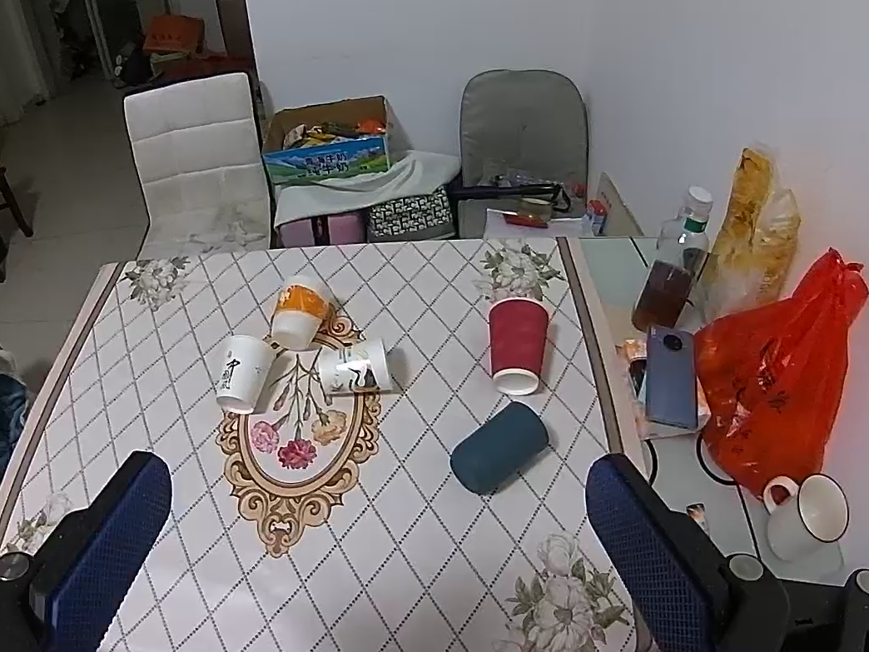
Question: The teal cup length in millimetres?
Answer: 118 millimeters.

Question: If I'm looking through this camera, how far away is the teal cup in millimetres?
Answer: 545 millimeters.

